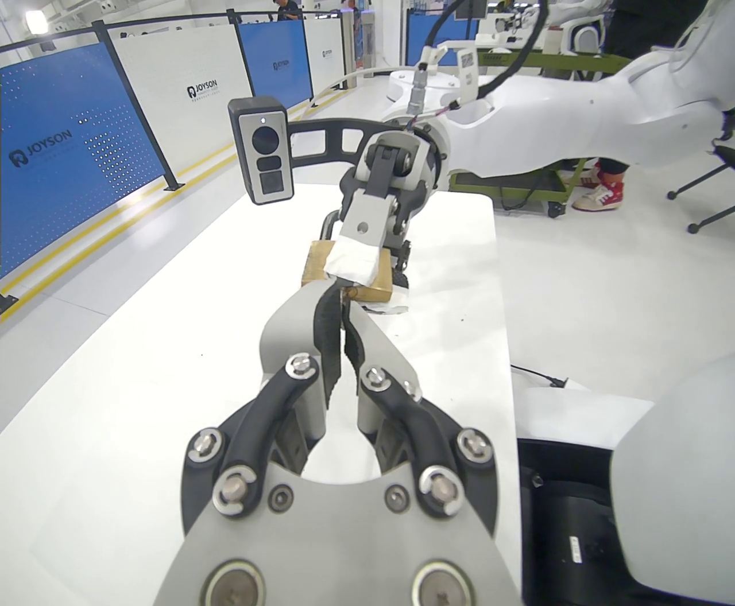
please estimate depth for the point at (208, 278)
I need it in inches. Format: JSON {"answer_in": 18.6}
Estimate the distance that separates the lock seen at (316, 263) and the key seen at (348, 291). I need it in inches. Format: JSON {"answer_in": 1.0}
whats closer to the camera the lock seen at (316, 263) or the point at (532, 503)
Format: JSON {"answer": "lock seen at (316, 263)"}
